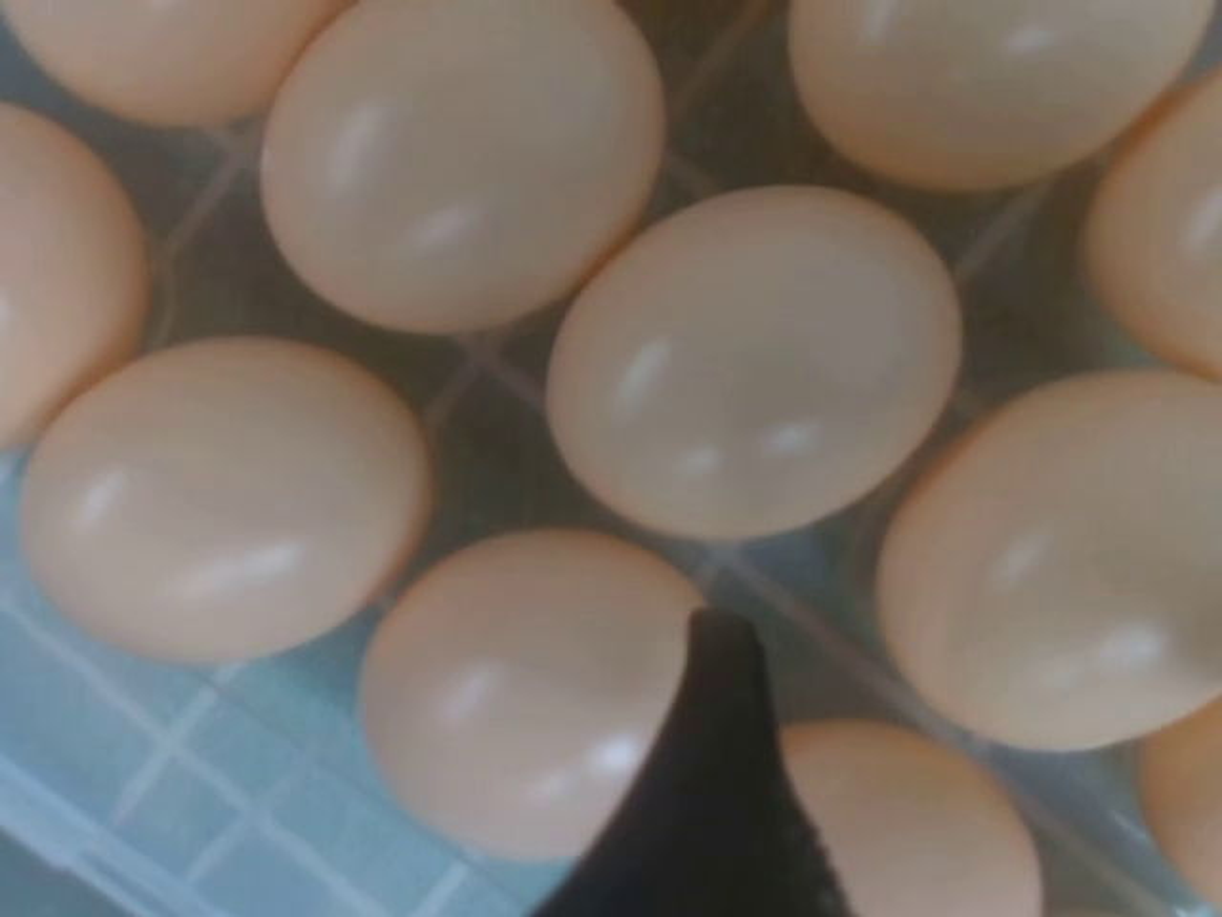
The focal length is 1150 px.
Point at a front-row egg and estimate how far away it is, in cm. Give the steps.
Location: (524, 669)
Edge pixels: (443, 831), (592, 534)
Size in pixels = √((592 - 443)² + (831 - 534)²) = 332 px
Actual size ≈ 4.2 cm
Distance from the camera = focal length × actual size / size in pixels = 1150 × 4.2 / 332 = 14.5 cm
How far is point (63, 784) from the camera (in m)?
0.191
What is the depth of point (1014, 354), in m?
0.173
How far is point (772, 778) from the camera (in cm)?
8.0
